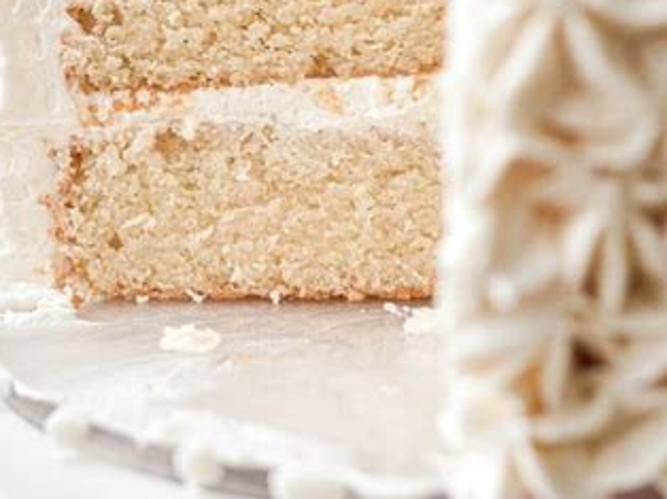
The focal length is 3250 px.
The camera's distance to the bottom cake layer seen at (255, 196) comes out to 54.1 centimetres.
